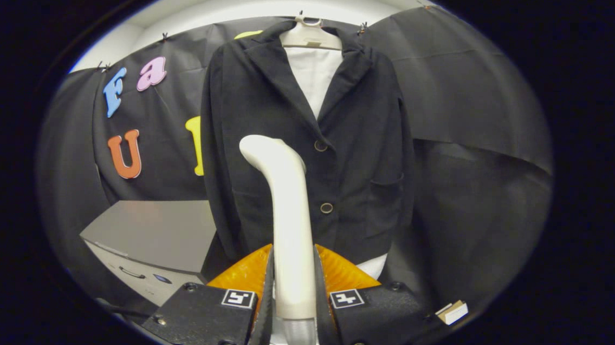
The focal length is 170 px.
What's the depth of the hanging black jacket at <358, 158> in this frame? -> ~320mm.
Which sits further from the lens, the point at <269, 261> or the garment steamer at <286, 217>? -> The garment steamer at <286, 217>.
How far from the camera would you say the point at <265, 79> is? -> ~237mm.
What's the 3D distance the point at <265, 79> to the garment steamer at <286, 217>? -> ~244mm.
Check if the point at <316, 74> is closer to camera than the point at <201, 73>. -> Yes.
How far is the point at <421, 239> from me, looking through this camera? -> ~594mm.
